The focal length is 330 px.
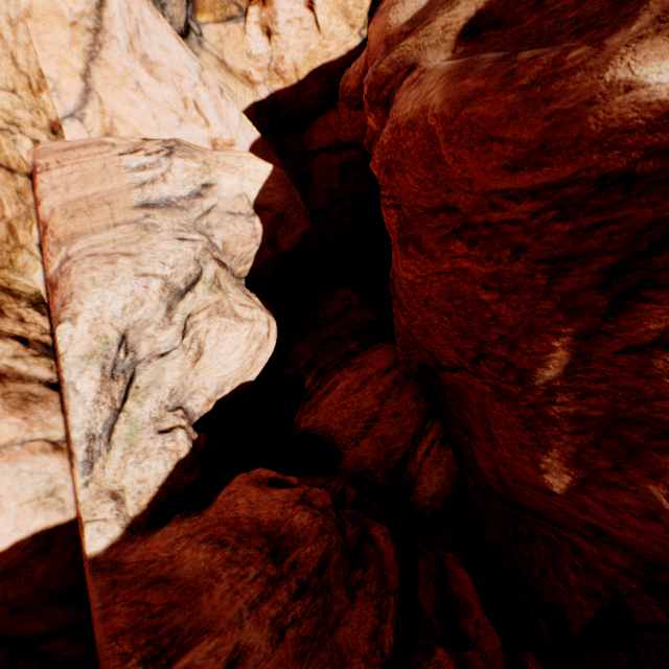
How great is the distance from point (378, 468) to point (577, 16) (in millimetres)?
11664

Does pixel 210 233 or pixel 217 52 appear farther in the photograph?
pixel 217 52

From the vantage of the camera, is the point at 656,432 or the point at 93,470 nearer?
the point at 656,432

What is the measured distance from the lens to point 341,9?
19.4 meters

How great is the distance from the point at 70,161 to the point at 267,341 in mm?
6501

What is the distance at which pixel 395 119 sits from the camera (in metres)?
7.14

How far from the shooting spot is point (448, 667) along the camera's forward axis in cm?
549

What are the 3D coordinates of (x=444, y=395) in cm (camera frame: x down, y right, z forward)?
(188, 339, 1030)

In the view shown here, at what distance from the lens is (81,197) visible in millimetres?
7320

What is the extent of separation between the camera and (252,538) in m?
5.64

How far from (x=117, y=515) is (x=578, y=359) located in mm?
7907

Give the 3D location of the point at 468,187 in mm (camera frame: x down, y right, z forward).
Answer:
(-2447, 2238, 5574)

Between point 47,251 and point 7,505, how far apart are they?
15.4ft

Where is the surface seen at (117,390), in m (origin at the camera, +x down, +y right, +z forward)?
(1.09, -4.23, 6.52)

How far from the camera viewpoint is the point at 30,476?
5758mm

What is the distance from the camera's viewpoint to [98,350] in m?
5.99

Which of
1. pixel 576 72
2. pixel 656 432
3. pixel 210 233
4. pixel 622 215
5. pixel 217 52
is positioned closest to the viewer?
pixel 576 72

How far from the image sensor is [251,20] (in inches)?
757

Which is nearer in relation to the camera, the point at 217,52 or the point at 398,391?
the point at 398,391

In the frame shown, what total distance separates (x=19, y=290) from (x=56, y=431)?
377cm

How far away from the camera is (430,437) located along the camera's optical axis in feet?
37.3

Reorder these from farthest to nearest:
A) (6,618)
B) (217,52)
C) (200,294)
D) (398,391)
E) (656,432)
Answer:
(217,52), (398,391), (200,294), (6,618), (656,432)

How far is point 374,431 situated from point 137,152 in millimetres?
10906
